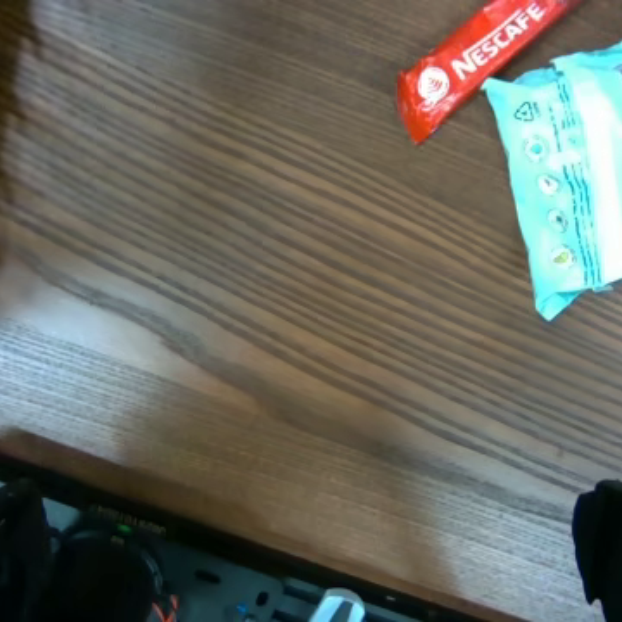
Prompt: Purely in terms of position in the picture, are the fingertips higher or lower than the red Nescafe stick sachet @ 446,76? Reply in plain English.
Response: In the picture, the fingertips appear lower than the red Nescafe stick sachet @ 446,76.

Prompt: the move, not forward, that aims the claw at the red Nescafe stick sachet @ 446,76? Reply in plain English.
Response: Slide 2.4 inches right and 2.2 inches up.

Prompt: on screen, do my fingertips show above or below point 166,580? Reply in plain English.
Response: The fingertips appear above point 166,580 in the 2D image.

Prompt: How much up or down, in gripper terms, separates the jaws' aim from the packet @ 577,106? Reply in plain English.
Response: That's 1.8 inches up, gripper frame.

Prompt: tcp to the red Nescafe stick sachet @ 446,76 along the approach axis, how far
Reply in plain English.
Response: 8.6 inches forward.

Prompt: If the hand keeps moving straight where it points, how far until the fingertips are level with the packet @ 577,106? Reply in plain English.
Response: The packet @ 577,106 is 7.5 inches ahead.

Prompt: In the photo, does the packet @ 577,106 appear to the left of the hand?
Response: No.

